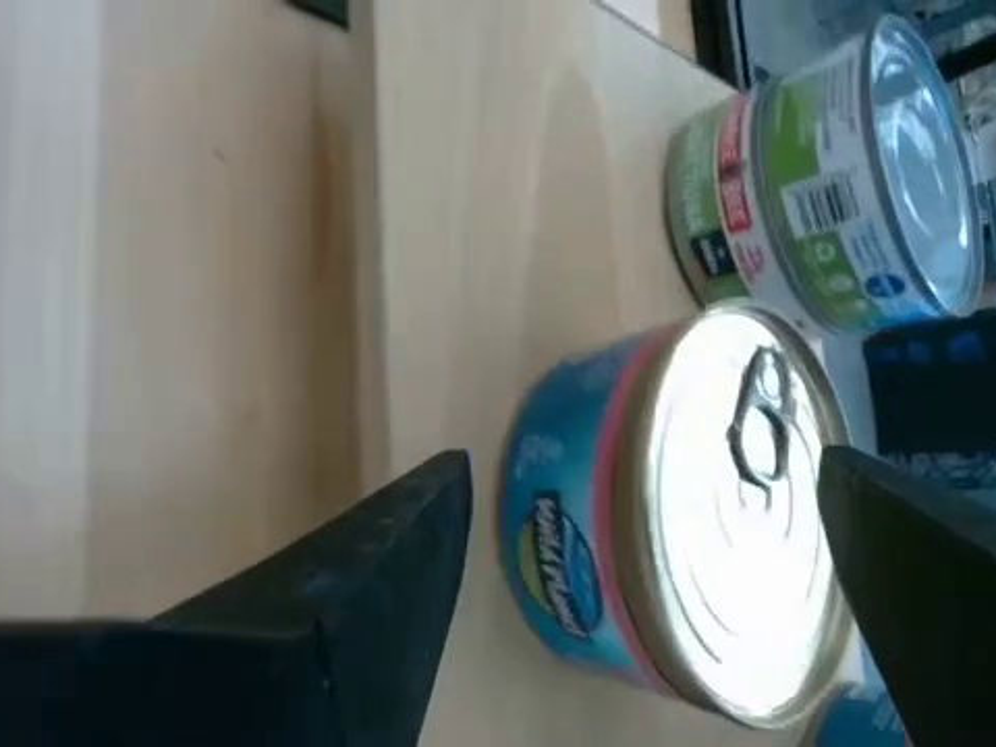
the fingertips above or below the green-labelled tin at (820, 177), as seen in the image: Below
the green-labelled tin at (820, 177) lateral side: Right
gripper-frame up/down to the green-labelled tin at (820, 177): Up 4 centimeters
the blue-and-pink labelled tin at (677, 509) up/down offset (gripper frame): Down 1 centimeter
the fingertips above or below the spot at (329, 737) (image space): Above
